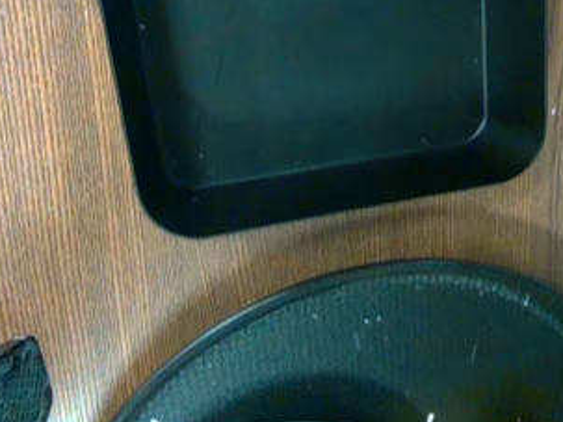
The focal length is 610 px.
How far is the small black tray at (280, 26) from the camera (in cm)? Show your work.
Physical size ≈ 20.1 cm
Opposite edges: (106, 26), (543, 26)
Apparent size = 543 − 106 = 437 px
Depth = focal length × physical size / apparent size = 610 × 20.1 / 437 = 28.1 cm
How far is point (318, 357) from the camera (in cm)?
33.1
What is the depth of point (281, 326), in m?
0.320
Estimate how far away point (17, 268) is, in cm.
28.1
